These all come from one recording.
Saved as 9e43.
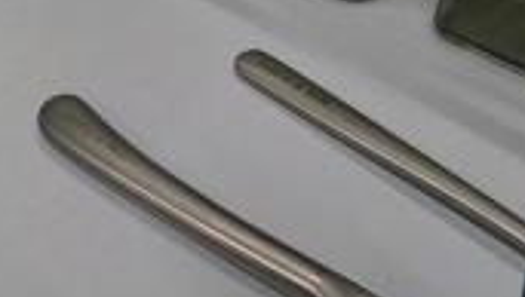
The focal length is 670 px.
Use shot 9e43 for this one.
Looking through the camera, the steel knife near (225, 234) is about 7 inches away.
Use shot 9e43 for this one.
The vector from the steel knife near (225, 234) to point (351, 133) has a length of 2 inches.
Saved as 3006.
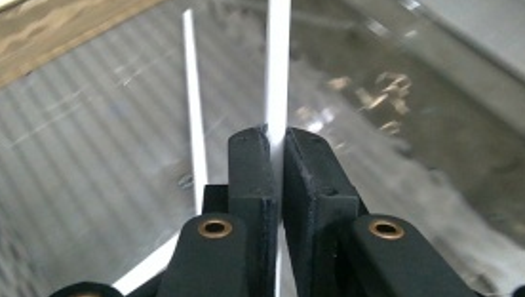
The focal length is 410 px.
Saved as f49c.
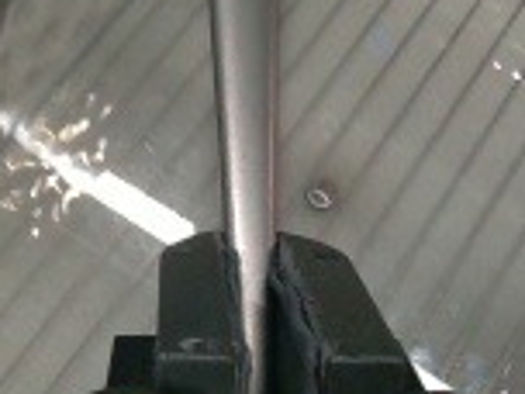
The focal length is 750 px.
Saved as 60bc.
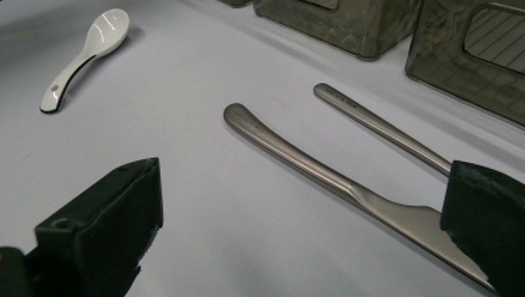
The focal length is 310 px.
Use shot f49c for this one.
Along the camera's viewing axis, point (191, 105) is 8 inches out.
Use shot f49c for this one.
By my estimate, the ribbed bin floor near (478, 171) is 8 inches from the camera.
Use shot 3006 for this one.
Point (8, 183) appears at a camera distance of 8 inches.
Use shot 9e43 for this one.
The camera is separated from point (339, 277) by 7 inches.
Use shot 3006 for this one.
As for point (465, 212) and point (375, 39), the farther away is point (465, 212).
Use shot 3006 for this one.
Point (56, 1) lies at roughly 9 inches from the camera.
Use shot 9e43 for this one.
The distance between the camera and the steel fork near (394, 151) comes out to 8 inches.
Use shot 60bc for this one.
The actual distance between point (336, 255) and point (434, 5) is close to 6 inches.
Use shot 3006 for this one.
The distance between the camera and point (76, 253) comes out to 7 inches.
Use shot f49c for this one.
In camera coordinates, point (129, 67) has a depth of 8 inches.
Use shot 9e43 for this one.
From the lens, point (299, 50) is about 9 inches away.
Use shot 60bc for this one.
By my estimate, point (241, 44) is 11 inches from the camera.
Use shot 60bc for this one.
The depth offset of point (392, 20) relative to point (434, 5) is 2 inches.
